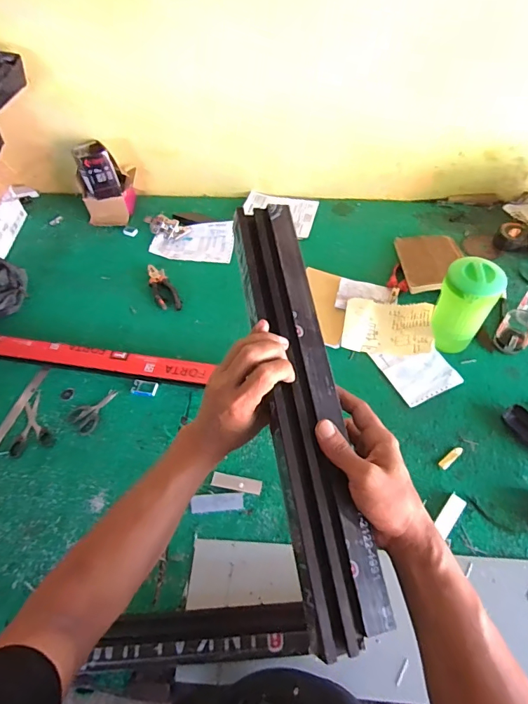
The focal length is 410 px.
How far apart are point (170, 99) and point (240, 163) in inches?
10.14

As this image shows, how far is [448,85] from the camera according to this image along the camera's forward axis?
3.314 ft

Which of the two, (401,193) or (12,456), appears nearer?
(12,456)

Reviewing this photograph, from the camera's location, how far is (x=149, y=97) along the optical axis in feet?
3.68

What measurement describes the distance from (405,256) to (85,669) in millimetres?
1073

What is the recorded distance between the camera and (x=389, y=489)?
361 mm

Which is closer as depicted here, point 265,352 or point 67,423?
point 265,352

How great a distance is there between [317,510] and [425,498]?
46.8 cm

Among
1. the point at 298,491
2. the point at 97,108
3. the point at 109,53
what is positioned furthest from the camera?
the point at 97,108

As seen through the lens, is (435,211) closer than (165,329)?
No

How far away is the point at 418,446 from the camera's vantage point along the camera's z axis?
2.701 feet

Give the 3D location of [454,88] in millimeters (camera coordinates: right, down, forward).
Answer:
(464, -644, 1010)

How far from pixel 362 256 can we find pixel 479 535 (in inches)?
28.32

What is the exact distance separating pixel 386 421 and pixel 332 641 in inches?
22.56

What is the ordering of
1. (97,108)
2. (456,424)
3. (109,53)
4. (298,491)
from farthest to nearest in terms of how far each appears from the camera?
(97,108) → (109,53) → (456,424) → (298,491)

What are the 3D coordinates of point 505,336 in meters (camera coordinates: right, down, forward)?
(0.529, -0.033, 0.905)

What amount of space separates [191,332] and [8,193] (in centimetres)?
69.2

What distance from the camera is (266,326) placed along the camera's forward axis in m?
0.42

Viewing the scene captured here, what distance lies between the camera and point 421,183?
1.20 meters

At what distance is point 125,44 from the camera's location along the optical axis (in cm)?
101.6

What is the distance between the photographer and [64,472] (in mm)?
831

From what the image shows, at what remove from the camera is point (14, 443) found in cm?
86.2

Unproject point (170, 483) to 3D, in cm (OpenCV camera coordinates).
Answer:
(-9.6, 13.4, 42.2)
